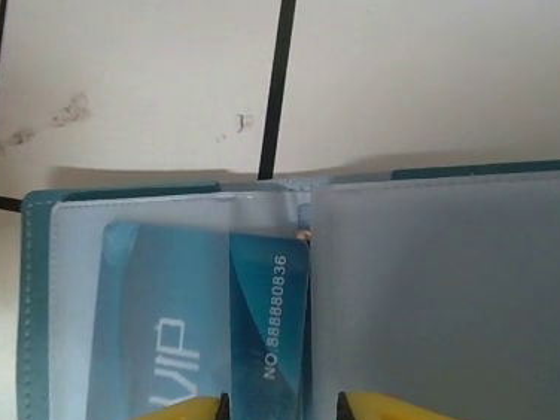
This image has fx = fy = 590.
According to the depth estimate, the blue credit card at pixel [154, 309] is 14 centimetres from the camera.
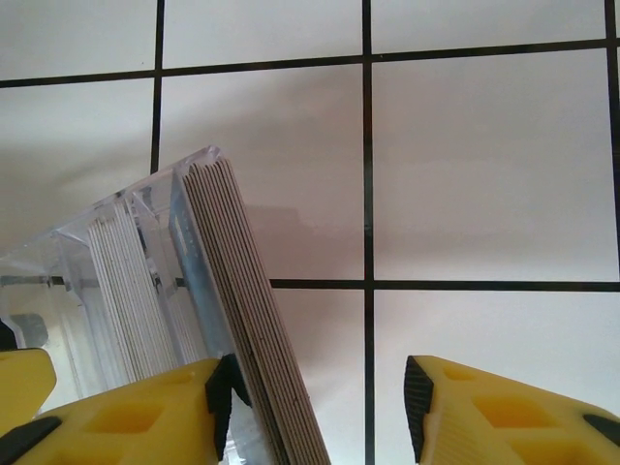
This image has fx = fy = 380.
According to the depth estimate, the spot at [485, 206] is 16 centimetres from the camera.
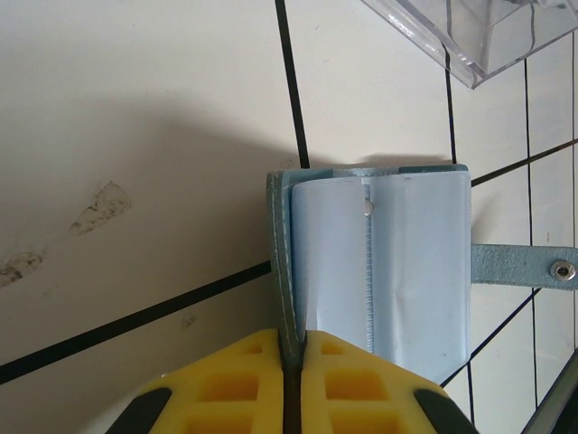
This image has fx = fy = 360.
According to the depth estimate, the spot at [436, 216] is 15 centimetres from the camera.
